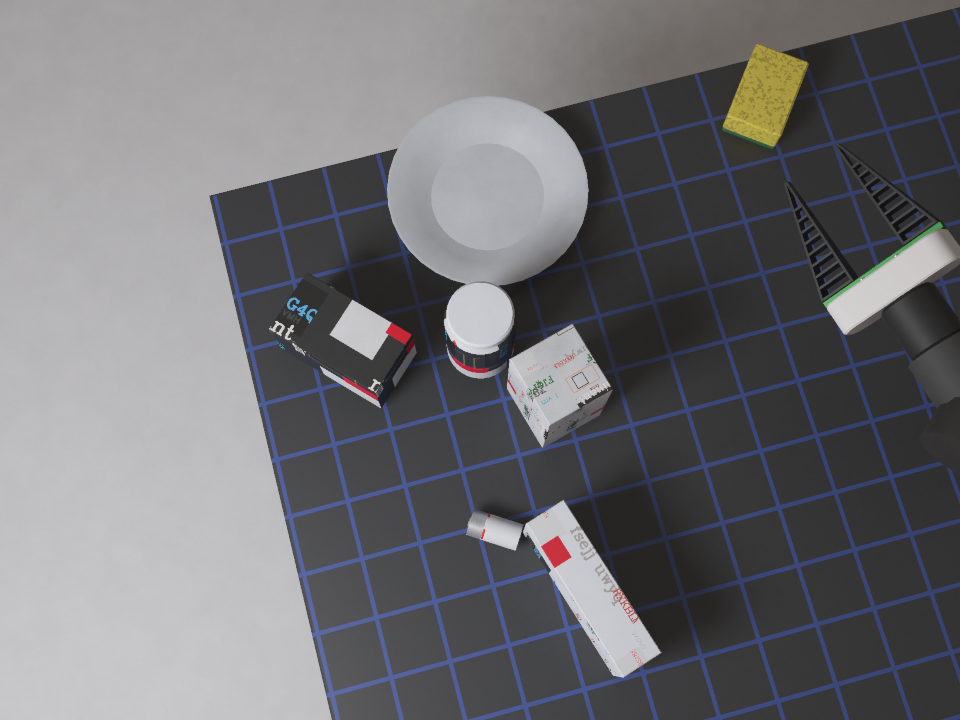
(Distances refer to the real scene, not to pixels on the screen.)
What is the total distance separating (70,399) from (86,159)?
1.303 feet

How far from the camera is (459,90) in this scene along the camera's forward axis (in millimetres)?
2080

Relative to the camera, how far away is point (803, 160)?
1.310 m

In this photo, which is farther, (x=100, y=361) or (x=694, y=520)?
(x=100, y=361)

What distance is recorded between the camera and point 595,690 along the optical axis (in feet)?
3.906

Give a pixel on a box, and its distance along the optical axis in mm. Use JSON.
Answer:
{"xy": [557, 385], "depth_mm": 1124}

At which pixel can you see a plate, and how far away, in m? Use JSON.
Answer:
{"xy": [487, 190], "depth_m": 1.298}

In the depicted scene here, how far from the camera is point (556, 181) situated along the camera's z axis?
1294 mm

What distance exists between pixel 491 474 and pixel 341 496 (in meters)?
0.148

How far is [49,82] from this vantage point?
2083mm

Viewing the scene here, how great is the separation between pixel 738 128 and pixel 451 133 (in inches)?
11.61

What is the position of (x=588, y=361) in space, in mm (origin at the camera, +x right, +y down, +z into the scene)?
(97, 1, 1129)

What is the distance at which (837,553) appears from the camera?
121.9 centimetres

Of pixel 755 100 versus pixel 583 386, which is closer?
pixel 583 386

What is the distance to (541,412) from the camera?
1.120m

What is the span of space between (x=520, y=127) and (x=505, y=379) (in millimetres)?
264

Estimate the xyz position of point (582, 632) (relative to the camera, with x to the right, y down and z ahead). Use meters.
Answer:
(0.098, 0.259, 1.203)

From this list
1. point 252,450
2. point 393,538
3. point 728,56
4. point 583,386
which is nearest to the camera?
point 583,386

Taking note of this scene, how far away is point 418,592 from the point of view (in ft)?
3.973
